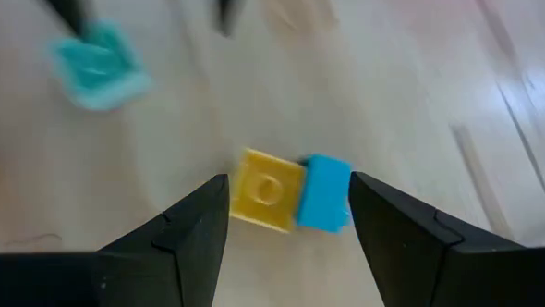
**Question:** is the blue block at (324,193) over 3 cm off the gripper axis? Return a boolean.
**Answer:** False

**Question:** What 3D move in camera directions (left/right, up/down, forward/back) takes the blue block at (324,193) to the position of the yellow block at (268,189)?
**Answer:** 2.5 cm left / 0.1 cm up / 0.7 cm forward.

